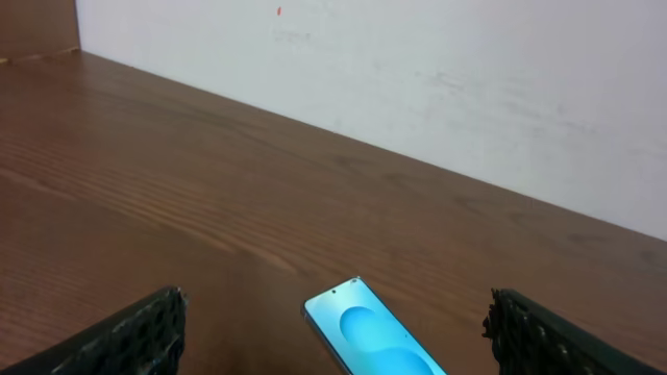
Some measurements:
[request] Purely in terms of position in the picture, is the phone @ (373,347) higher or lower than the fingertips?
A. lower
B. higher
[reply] A
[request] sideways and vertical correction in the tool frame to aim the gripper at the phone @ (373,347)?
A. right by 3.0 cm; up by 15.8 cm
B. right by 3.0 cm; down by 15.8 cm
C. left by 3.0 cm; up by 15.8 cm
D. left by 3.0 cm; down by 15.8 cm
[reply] B
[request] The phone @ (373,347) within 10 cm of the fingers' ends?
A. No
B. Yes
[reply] A
